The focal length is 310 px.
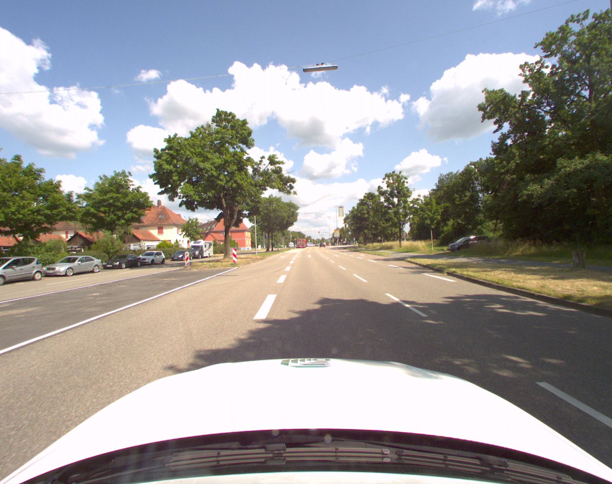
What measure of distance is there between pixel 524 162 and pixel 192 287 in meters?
24.7

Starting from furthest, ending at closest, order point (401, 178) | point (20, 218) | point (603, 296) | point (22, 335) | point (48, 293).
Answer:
point (401, 178), point (20, 218), point (48, 293), point (603, 296), point (22, 335)

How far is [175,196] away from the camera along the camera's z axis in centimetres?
2870

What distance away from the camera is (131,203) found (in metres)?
34.3

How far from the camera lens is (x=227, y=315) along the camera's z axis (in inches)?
260

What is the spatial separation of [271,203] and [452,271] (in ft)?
154

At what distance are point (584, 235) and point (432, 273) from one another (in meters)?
14.8

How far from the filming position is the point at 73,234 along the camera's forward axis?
201 feet

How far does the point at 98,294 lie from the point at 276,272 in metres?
8.09

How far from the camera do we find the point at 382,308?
7162 mm

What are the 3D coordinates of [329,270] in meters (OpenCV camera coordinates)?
(1.32, 1.60, 17.27)

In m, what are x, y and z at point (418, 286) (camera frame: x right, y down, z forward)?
(3.95, 1.54, 10.78)

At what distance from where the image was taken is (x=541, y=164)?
2378 cm

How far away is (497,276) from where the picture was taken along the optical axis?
1104cm

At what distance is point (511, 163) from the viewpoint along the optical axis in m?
21.0

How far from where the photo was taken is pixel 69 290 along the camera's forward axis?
12.0m

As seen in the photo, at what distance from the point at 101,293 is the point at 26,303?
1983mm

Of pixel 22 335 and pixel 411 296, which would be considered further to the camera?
pixel 411 296

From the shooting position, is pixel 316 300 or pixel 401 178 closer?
pixel 316 300

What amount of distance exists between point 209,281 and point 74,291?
5024 mm

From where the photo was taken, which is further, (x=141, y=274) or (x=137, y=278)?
(x=141, y=274)

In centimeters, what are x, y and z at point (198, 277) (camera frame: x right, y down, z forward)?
(-522, 170, 1468)

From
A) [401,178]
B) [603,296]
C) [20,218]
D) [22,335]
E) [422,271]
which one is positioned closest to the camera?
[22,335]
